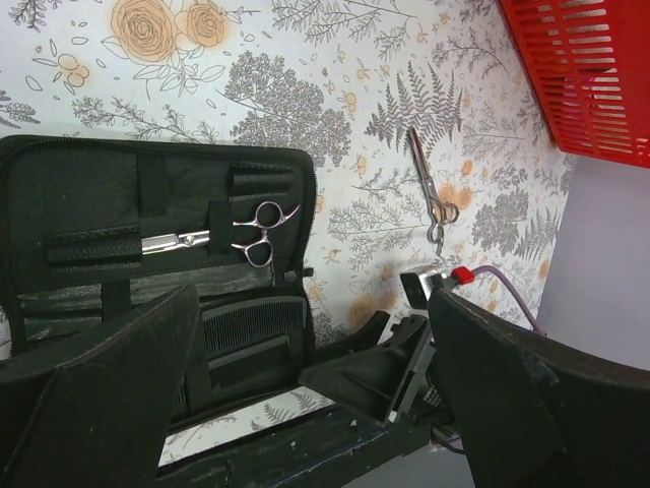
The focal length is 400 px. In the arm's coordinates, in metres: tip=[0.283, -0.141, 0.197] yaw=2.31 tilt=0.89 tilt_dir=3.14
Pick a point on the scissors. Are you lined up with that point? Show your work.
Scissors: pixel (166, 243)
Where the gripper would land, going straight down: (159, 223)
Offset right in the picture ≈ 0.003 m
Offset up in the picture ≈ -0.013 m
Picture right, in the arm's axes = (cos(yaw), sin(yaw)) = (cos(2.31), sin(2.31)) = (-0.674, 0.739)
Picture up, in the arm's axes = (-sin(yaw), cos(yaw)) = (-0.739, -0.674)
Move = offset right · picture right + offset up · picture up = 0.003 · (-0.674, 0.739) + (-0.013) · (-0.739, -0.674) = (0.008, 0.011) m
Goal = tip + move = (0.283, -0.141) + (0.008, 0.011) = (0.291, -0.130) m
Length of the move = √(0.008² + 0.011²) = 0.014 m
Lined up (within 0.02 m)? 0.014 < 0.02, so yes
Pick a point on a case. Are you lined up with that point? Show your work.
Case: pixel (82, 200)
Where the gripper would land, going straight down: (159, 223)
Offset right in the picture ≈ -0.045 m
Offset up in the picture ≈ 0.021 m
Picture right, in the arm's axes = (cos(yaw), sin(yaw)) = (cos(2.31), sin(2.31)) = (-0.674, 0.739)
Picture up, in the arm's axes = (-sin(yaw), cos(yaw)) = (-0.739, -0.674)
Move = offset right · picture right + offset up · picture up = -0.045 · (-0.674, 0.739) + 0.021 · (-0.739, -0.674) = (0.015, -0.047) m
Goal = tip + move = (0.283, -0.141) + (0.015, -0.047) = (0.298, -0.188) m
Length of the move = √(0.015² + (-0.047)²) = 0.049 m
Lined up (within 0.02 m)? 0.049 ≥ 0.02, so no
